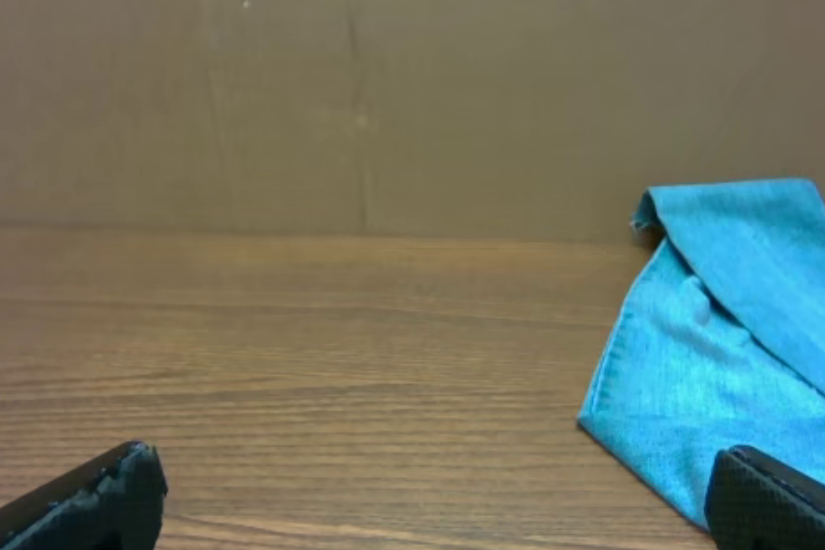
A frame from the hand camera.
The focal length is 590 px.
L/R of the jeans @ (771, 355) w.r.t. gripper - Right.
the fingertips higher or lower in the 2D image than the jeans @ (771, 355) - Lower.
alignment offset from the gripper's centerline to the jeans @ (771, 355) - 24.9 cm to the right, 17.4 cm down.
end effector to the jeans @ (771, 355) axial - 29.6 cm.
